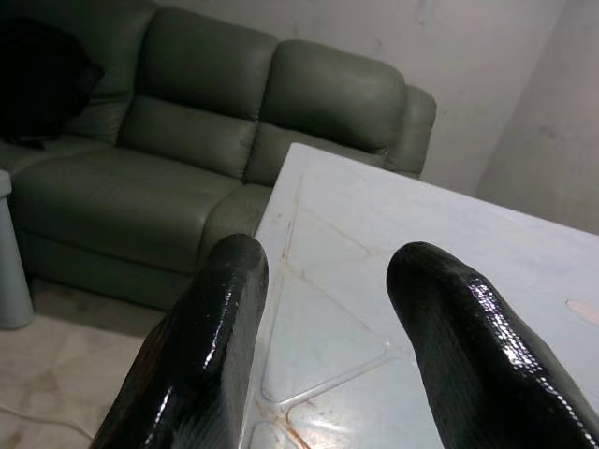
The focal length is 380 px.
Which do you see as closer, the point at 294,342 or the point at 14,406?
the point at 294,342

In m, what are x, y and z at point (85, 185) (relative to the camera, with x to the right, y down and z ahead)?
(-0.541, -0.099, 0.929)

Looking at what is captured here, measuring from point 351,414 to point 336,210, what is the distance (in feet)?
1.01

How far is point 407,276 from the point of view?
0.307 ft

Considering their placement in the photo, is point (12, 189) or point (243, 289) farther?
point (12, 189)

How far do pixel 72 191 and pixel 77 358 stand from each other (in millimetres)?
424

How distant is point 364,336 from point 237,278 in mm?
225

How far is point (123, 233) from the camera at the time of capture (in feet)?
3.05

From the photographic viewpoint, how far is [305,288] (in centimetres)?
31.3

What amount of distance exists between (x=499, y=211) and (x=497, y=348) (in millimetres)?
762

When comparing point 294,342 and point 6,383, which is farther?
point 6,383

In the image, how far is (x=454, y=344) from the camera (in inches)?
2.68

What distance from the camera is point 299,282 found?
0.32m

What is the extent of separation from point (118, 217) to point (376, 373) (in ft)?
2.76

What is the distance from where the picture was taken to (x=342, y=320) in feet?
0.95

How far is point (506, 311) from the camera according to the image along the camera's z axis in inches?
2.64

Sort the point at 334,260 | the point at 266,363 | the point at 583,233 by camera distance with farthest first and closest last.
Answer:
the point at 583,233
the point at 334,260
the point at 266,363

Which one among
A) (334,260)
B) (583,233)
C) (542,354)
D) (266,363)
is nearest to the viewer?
(542,354)

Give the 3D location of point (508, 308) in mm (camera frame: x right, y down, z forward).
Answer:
(37, 15, 68)

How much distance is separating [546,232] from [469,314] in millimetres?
774

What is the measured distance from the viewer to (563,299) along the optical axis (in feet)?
1.44

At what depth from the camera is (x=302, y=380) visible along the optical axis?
22.7 centimetres

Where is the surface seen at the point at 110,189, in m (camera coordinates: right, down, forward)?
(-0.484, -0.091, 0.941)
